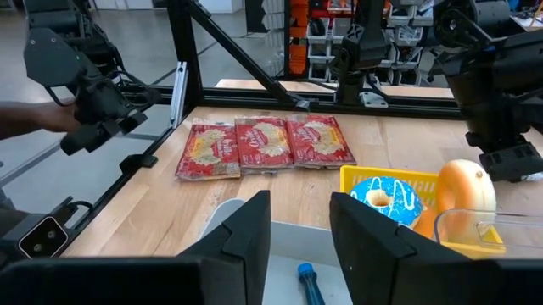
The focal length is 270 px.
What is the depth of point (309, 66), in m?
2.16
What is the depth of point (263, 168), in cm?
44.0
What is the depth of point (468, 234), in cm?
25.9
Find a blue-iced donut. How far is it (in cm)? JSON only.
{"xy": [385, 193], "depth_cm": 31.7}
